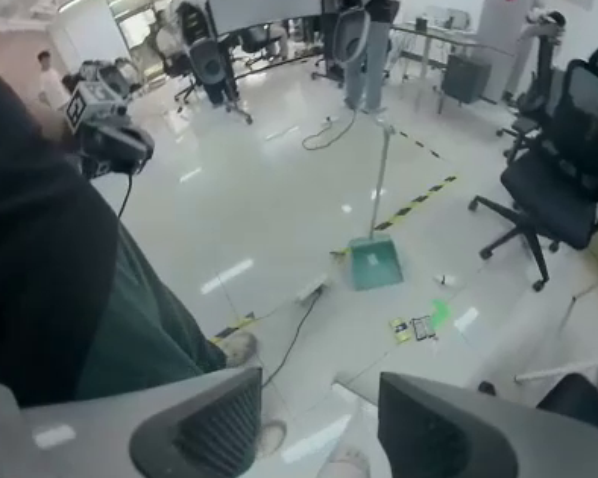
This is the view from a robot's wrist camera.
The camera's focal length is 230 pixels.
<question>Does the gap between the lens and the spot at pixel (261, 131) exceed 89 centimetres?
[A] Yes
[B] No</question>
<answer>A</answer>
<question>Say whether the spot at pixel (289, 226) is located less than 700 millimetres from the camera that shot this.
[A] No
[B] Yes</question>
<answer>A</answer>
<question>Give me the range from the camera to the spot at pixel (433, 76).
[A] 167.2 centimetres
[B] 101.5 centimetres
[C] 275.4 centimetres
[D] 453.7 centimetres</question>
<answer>C</answer>
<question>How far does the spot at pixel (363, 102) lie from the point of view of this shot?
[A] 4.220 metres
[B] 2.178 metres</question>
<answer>B</answer>
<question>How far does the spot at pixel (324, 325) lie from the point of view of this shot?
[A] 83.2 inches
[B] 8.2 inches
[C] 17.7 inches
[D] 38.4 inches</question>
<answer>D</answer>
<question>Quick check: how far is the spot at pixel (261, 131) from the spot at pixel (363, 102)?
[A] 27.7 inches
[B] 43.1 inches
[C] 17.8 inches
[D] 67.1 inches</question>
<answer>B</answer>
